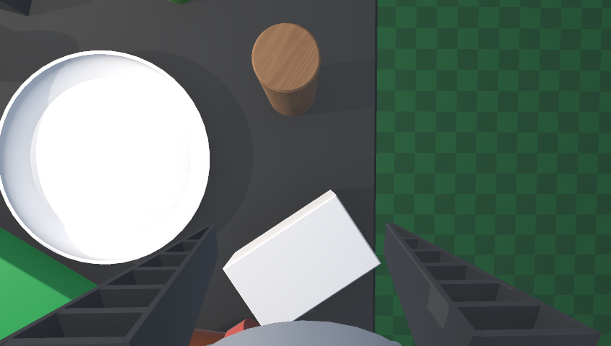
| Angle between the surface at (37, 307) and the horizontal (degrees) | 0° |
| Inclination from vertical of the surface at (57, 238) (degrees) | 56° |
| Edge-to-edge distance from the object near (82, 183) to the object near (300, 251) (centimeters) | 3.5 cm |
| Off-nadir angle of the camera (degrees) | 2° |
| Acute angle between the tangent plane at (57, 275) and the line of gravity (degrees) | 0° |
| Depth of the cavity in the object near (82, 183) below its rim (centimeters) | 0.8 cm |
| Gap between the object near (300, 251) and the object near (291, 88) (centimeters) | 5.4 cm |
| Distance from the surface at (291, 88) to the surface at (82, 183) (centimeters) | 16.1 cm |
